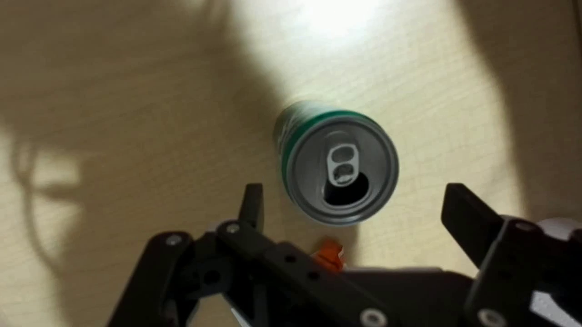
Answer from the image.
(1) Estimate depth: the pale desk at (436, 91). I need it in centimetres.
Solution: about 25.6 centimetres
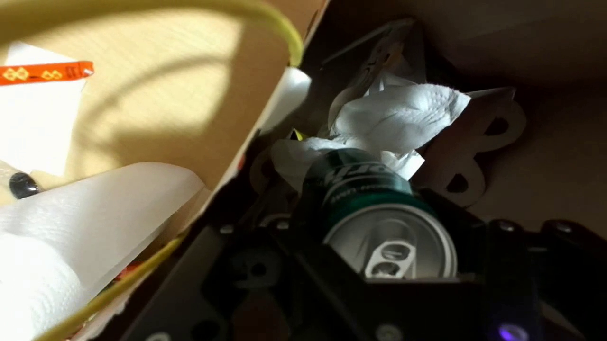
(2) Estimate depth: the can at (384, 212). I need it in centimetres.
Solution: about 12.8 centimetres
